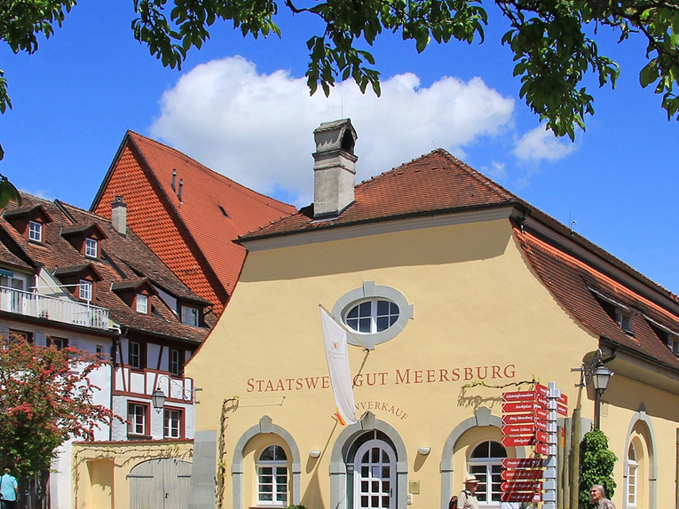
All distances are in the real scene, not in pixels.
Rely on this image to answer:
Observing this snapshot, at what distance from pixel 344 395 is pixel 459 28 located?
18674 millimetres

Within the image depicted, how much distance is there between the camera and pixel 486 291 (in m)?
24.6

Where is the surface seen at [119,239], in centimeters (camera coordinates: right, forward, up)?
(-853, 4470, 53)

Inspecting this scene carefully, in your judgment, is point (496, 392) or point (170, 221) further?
point (170, 221)

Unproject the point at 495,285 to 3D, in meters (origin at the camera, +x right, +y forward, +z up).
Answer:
(3.42, 24.46, -0.69)

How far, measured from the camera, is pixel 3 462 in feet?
77.5

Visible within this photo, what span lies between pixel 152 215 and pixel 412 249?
76.1ft

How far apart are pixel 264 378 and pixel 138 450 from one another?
920 centimetres

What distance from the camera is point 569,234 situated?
91.3ft

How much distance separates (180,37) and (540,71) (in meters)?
2.54

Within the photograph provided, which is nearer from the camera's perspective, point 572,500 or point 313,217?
point 572,500

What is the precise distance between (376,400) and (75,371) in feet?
22.7

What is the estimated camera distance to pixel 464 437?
24609mm

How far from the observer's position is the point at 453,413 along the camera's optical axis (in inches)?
973

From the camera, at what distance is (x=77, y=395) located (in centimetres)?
2503

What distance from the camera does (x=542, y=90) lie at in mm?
6341

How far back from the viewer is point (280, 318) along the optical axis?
27.3m

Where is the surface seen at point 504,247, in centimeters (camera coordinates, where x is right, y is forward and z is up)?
(361, 2443, 15)

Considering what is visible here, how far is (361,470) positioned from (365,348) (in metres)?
2.87

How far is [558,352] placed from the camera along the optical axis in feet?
77.3

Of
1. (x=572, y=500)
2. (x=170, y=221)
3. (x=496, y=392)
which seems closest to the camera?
(x=572, y=500)

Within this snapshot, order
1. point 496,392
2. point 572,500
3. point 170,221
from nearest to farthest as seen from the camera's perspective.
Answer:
point 572,500 < point 496,392 < point 170,221
